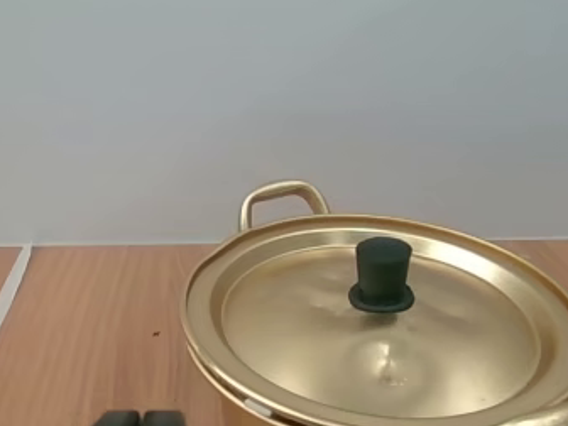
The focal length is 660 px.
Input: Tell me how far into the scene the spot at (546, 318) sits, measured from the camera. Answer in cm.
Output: around 28.7 cm
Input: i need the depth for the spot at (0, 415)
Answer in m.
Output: around 0.318 m
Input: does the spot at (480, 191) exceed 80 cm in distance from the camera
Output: no
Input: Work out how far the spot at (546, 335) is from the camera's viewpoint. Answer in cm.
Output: around 27.8 cm
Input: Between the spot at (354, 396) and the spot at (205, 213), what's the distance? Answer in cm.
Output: around 26.9 cm
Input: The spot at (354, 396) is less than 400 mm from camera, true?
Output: yes
